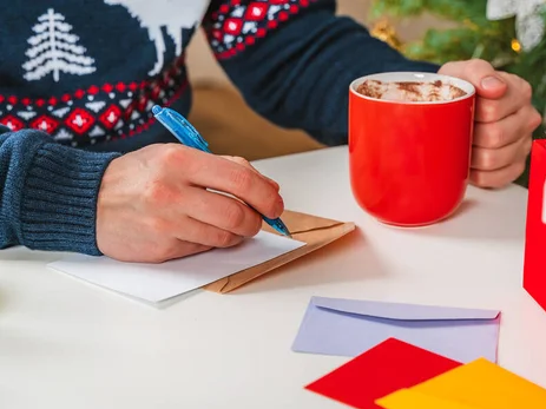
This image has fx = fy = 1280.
**Give your best guess for how wide the hot chocolate in mug is. No need to be exact. Write numbers in words.**
Nine centimetres

**What depth would a depth sensor at the camera report for the red envelope at (381, 375)? No need to be exact. Write numbers in words.**
Eighty centimetres

**how far between the lavender envelope at (396, 323) and the hot chocolate in mug at (409, 145)
No need to be exact. Write numbers in words.**
Sixteen centimetres

